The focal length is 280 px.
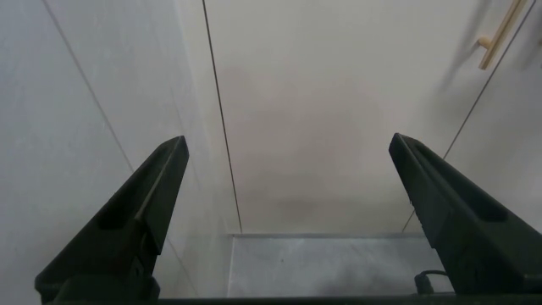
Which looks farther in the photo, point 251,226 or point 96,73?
point 251,226

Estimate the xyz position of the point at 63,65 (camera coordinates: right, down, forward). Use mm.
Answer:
(-119, -52, 157)

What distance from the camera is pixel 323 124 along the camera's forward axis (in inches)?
17.44

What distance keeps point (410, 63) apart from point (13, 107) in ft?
1.352

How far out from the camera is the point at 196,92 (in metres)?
0.418

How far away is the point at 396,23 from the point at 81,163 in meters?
0.367

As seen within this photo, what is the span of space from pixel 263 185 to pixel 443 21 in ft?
1.281

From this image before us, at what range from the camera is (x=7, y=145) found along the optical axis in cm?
12.5

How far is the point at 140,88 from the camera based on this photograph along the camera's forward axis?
244mm

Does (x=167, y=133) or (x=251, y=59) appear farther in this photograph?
(x=251, y=59)

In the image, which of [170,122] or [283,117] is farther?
[283,117]

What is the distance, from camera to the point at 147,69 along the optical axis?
0.259m

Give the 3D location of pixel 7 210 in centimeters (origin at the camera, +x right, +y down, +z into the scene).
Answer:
(-12.0, 2.5, 12.5)

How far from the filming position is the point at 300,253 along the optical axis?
2.478 ft

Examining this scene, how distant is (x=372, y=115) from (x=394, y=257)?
500 mm

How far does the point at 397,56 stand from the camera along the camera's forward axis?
369 millimetres

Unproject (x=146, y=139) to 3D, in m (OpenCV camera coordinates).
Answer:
(-0.114, -0.015, 0.254)

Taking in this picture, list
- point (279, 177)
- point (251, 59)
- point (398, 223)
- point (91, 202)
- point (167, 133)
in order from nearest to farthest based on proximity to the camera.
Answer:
point (91, 202) → point (167, 133) → point (251, 59) → point (279, 177) → point (398, 223)

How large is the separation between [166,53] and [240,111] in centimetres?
15.2

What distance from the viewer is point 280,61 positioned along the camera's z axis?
0.378m

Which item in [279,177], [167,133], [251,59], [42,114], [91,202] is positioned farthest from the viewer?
[279,177]

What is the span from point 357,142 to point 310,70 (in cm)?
16.0

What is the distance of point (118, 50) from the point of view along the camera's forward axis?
0.209 metres
